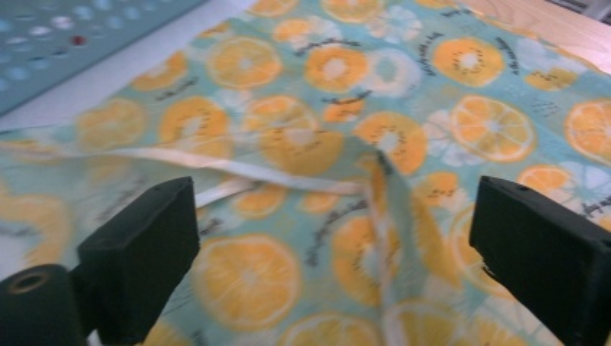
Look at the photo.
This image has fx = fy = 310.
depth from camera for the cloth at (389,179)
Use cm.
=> 18.0 cm
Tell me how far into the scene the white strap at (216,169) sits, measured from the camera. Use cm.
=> 18.4 cm
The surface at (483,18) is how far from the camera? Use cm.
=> 23.9 cm
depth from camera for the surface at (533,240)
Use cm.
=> 7.3 cm
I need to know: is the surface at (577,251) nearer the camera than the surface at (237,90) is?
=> yes
